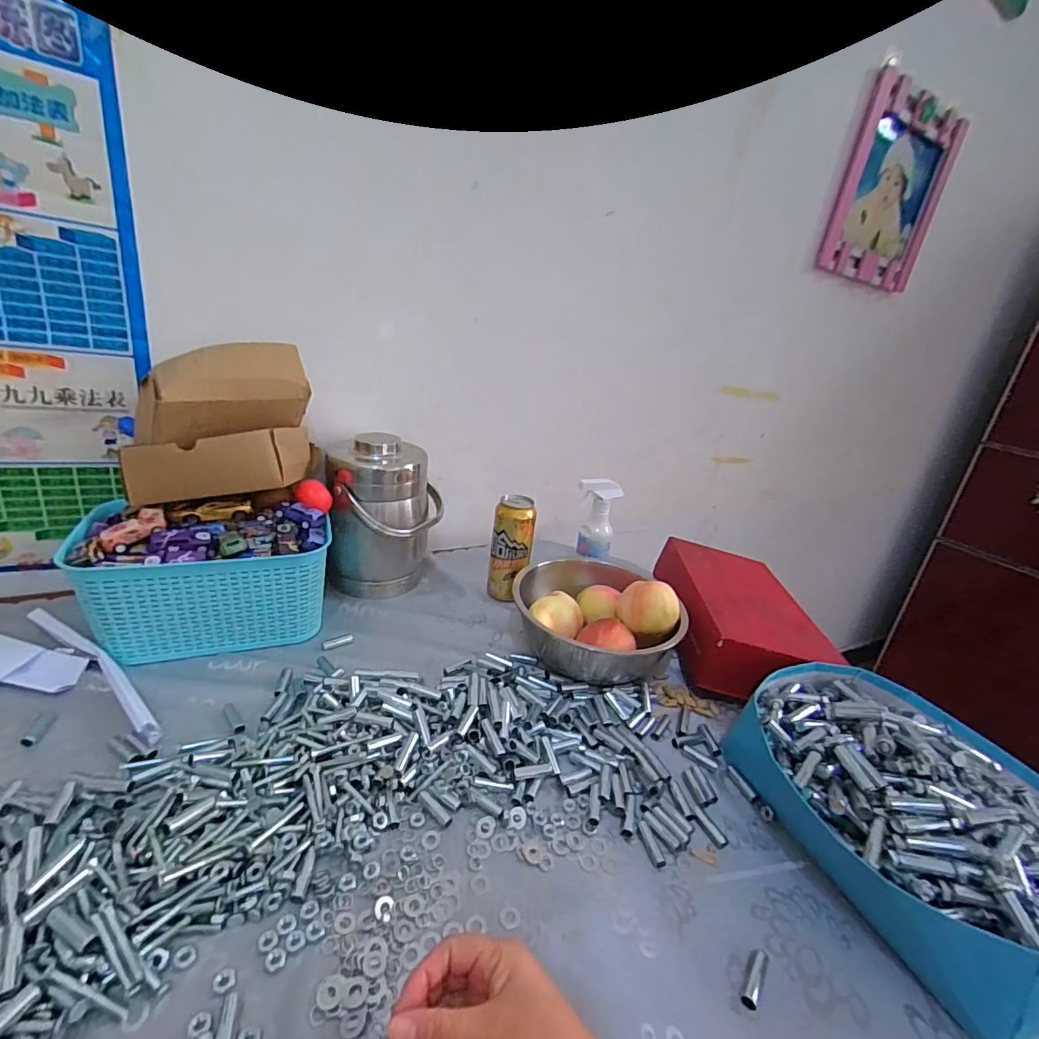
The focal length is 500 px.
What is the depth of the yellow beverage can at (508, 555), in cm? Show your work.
Edges: (518, 494), (504, 602)
Real span ≈ 17.4 cm
Span in pixels = √((518 - 504)² + (602 - 494)²) = 109 px
Depth = focal length · real span / span in pixels = 500 · 17.4 / 109 = 79.8 cm
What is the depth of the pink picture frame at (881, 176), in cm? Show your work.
Edges: (926, 90), (861, 285)
Real span ≈ 45.3 cm
Span in pixels = √((926 - 861)² + (285 - 90)²) = 206 px
Depth = focal length · real span / span in pixels = 500 · 45.3 / 206 = 110.0 cm
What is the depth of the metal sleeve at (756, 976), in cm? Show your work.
Edges: (761, 949), (748, 1010)
Real span ≈ 4.7 cm
Span in pixels = √((761 - 748)² + (1010 - 949)²) = 62 px
Depth = focal length · real span / span in pixels = 500 · 4.7 / 62 = 37.9 cm
